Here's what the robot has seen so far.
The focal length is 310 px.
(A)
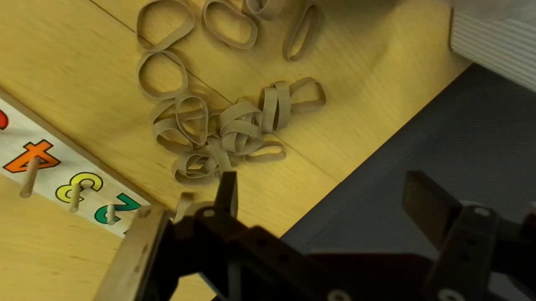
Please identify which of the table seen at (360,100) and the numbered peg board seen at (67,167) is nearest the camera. the numbered peg board
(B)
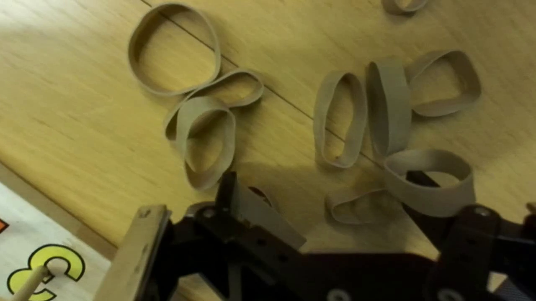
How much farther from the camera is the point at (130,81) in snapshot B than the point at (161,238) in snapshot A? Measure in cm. 4.8 cm
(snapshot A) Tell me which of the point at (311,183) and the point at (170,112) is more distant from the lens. the point at (311,183)
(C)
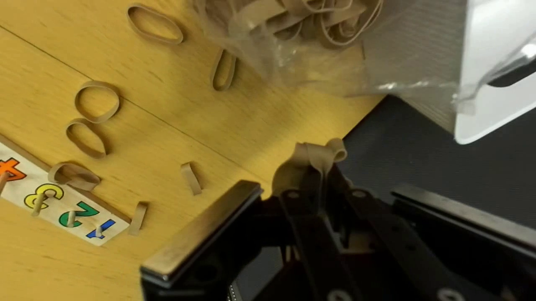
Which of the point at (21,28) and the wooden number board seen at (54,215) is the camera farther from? the wooden number board seen at (54,215)
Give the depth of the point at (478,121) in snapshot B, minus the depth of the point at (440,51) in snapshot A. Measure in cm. -16.8 cm
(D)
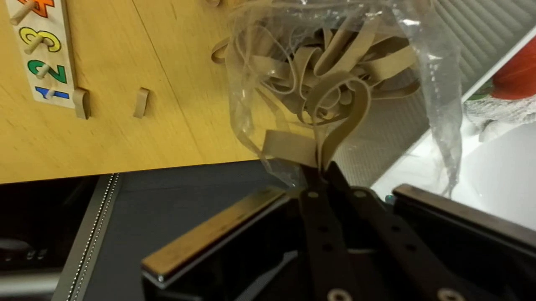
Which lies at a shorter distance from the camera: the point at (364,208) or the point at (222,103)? the point at (364,208)
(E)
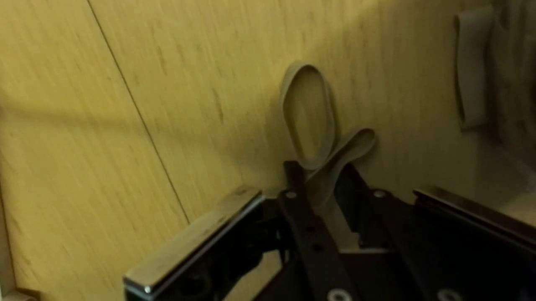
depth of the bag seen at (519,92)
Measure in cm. 12.1 cm
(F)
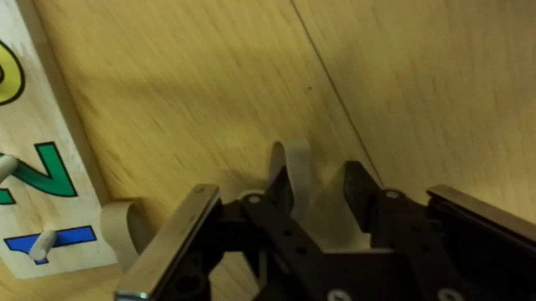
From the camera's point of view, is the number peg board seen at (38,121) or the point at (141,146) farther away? the point at (141,146)
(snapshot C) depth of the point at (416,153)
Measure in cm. 44.3 cm
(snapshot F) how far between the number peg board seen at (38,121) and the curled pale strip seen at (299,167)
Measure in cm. 11.3 cm
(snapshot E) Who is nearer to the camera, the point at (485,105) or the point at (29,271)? the point at (485,105)
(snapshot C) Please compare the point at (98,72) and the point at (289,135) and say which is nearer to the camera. the point at (98,72)
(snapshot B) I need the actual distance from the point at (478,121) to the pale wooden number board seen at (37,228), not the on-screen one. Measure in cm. 25.4 cm
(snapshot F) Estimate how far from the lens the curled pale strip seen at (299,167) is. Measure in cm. 15.1 cm
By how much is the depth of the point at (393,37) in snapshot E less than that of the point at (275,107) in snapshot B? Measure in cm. 2.2 cm
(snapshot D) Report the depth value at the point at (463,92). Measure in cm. 22.8 cm
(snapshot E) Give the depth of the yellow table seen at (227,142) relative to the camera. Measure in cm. 16.1 cm
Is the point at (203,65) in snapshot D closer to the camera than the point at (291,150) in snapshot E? no
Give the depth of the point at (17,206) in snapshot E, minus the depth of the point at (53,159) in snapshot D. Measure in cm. -35.5 cm
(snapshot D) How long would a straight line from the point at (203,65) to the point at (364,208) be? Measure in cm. 32.7 cm
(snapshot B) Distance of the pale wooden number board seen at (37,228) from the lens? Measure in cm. 15.1 cm
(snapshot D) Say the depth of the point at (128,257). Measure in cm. 50.4 cm
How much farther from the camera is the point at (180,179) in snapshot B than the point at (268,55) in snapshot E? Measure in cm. 2.5 cm
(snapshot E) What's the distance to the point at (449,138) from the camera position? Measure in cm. 16.6 cm
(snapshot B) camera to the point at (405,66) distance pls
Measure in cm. 17.1 cm
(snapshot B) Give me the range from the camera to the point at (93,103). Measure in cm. 14.9 cm
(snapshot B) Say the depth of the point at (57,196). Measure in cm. 16.0 cm
